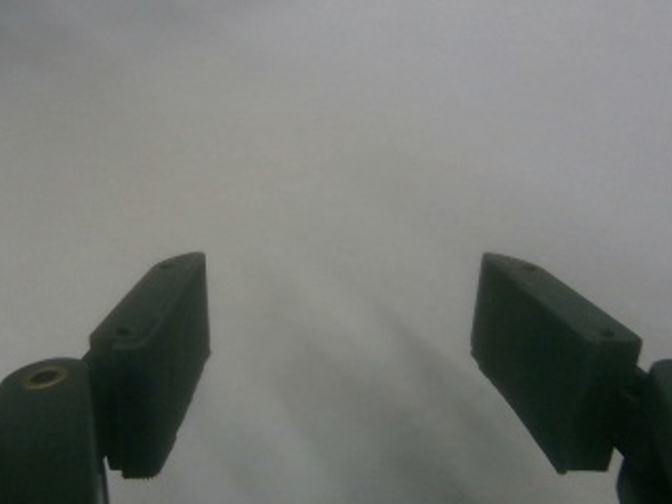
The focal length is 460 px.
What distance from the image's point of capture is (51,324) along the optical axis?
0.134m

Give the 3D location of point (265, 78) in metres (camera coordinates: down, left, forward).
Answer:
(-0.075, 0.031, 0.195)

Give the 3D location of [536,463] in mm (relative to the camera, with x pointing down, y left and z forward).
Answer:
(51, -48, 112)

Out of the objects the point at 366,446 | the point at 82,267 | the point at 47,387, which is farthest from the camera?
the point at 82,267

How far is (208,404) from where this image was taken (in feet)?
0.397

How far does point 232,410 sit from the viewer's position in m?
0.120

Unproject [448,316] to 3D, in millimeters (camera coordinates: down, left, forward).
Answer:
(18, -32, 133)

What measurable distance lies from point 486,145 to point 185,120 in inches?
4.61

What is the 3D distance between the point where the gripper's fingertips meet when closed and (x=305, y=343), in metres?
0.027

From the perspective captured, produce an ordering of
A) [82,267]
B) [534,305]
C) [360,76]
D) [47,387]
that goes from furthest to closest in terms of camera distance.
[360,76] > [82,267] > [534,305] > [47,387]

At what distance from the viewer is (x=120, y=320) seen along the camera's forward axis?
6.9 centimetres

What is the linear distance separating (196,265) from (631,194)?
0.143 metres

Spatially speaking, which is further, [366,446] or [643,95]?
[643,95]

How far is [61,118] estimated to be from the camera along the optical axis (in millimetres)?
185

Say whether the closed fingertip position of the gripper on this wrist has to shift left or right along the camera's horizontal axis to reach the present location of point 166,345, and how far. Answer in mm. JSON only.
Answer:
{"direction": "left", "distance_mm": 27}

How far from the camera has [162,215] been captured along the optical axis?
0.156m

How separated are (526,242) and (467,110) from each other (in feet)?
0.204

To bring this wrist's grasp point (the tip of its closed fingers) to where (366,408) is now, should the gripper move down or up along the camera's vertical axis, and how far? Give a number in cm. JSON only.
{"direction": "down", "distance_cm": 3.4}

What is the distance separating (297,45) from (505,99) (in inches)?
3.69

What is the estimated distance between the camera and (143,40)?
0.214 m

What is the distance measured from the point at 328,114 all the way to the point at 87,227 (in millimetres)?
100

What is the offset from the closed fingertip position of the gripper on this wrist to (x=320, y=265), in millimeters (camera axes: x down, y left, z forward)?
(-2, 5, 31)

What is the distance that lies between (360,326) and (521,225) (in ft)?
0.206

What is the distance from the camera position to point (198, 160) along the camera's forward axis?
0.169 metres

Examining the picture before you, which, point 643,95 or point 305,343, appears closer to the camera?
point 305,343

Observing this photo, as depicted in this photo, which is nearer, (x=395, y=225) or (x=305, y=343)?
(x=305, y=343)

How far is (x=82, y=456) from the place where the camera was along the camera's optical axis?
4.8cm
